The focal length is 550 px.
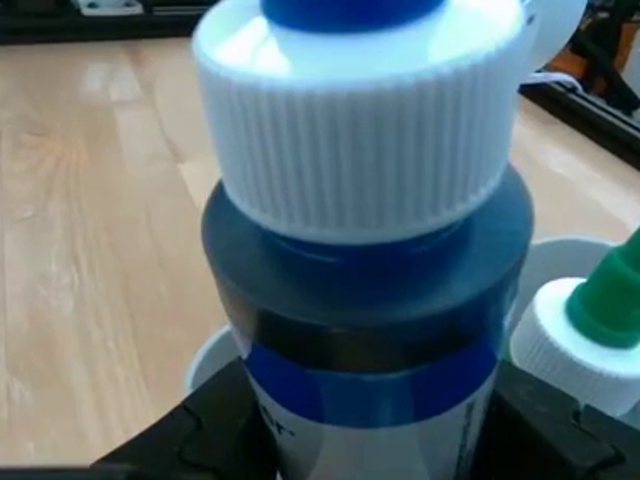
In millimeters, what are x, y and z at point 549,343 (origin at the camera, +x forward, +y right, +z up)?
(105, 44, -20)

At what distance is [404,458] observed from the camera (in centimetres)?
6.6

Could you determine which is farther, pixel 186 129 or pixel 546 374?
pixel 186 129

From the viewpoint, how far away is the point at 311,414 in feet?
0.204

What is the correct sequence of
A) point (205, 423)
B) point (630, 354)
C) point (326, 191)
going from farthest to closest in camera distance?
point (630, 354) > point (205, 423) > point (326, 191)

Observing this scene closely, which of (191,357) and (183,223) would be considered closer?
(191,357)

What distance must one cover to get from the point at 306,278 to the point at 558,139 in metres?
0.411

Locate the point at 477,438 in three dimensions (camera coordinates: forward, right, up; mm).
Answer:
(77, 22, -28)

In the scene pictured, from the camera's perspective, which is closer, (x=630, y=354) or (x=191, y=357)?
(x=630, y=354)

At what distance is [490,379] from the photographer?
0.067m

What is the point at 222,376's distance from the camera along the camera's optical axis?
0.084 meters

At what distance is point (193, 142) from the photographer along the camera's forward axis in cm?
35.0

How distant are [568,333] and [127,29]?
46.8 cm

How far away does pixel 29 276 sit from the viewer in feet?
0.790

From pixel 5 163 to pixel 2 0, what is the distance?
210 mm

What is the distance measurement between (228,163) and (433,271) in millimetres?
22

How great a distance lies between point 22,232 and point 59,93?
0.161 m

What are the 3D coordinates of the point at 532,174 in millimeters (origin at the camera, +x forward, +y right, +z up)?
(369, 141, 43)

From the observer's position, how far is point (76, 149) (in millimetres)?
329

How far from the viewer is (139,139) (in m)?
0.346

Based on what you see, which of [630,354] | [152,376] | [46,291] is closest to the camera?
[630,354]

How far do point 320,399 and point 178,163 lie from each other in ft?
0.951

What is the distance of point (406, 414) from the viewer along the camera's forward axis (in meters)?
0.061
